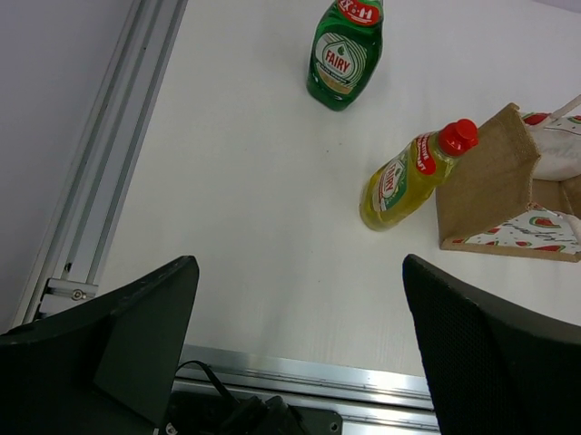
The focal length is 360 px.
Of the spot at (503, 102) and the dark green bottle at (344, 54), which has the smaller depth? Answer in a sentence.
The dark green bottle at (344, 54) is closer.
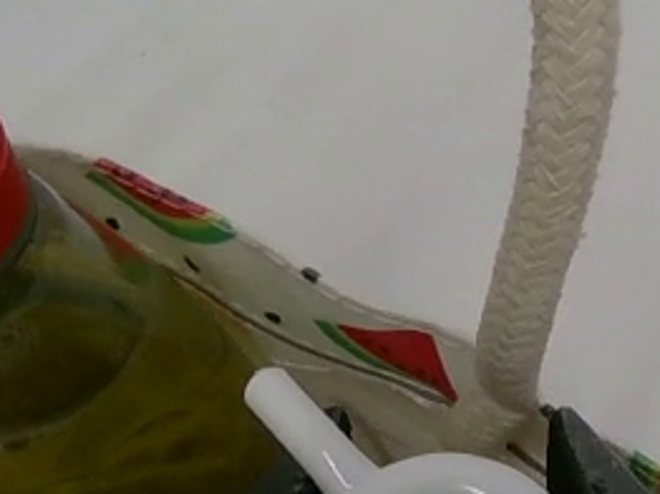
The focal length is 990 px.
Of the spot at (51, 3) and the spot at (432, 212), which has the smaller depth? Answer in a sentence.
The spot at (432, 212) is closer.
